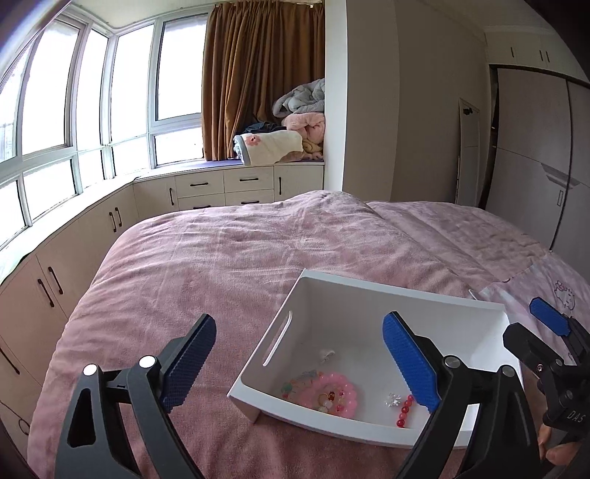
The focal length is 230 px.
Out of point [423, 296] and point [249, 63], which one is the farther away? Answer: point [249, 63]
Point [266, 231] is how far from the camera, in centimetres? Number only. Answer: 57.2
I need to know if point [262, 258] is closer than 70 cm to the camera. Write 1 for yes and 0 for no. Answer: 1
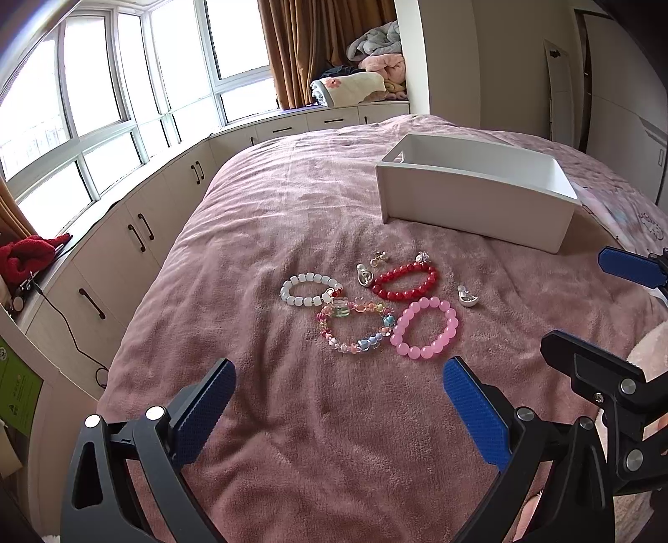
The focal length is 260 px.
Out of point [229, 413] and point [464, 107], which one is the farther away? Answer: point [464, 107]
Point [367, 265] is how far from the camera, in centimetres? Number only. Answer: 32.2
I need to know if point [297, 113] is closer than 300 cm to the camera. Write 1 for yes and 0 for no. Answer: 1
